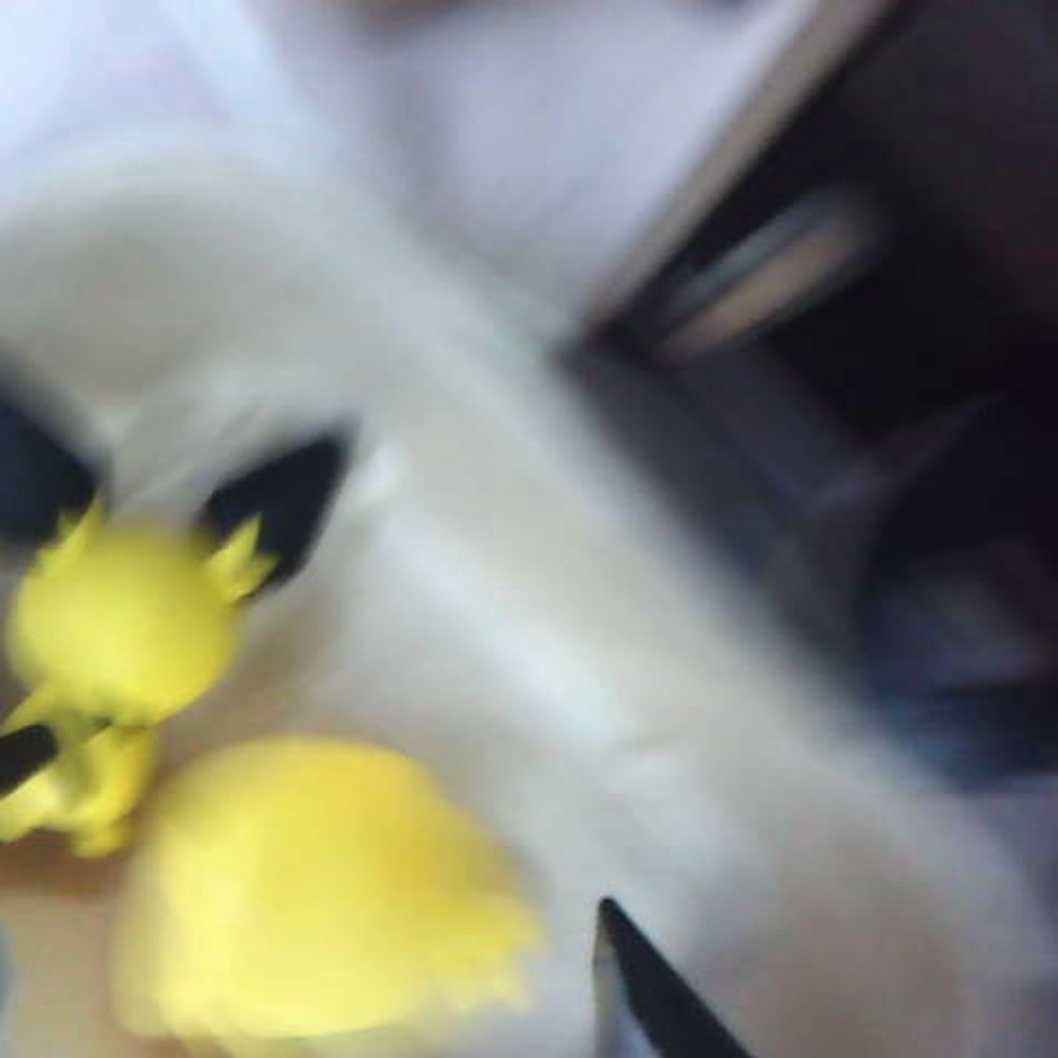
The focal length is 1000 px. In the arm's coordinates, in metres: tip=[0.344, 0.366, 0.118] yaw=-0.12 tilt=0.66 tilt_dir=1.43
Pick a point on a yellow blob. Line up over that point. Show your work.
Yellow blob: pixel (311, 893)
Going straight down, the gripper lands at: (334, 826)
Error right in the image ~ -0.003 m
Error up in the image ~ -0.009 m
Image right, in the arm's axes = (cos(yaw), sin(yaw)) = (cos(-0.12), sin(-0.12)) = (0.993, -0.120)
Image up, in the arm's axes = (-sin(yaw), cos(yaw)) = (0.120, 0.993)
Move = error right * image right + error up * image up = -0.003 * (0.993, -0.120) + (-0.009) * (0.120, 0.993) = (-0.004, -0.009) m
New position = tip + move = (0.344, 0.366) + (-0.004, -0.009) = (0.340, 0.357) m
Length of the move = sqrt((-0.004)**2 + (-0.009)**2) = 0.010 m
Lined up to begin with (within 0.02 m)? 0.010 < 0.02, so yes
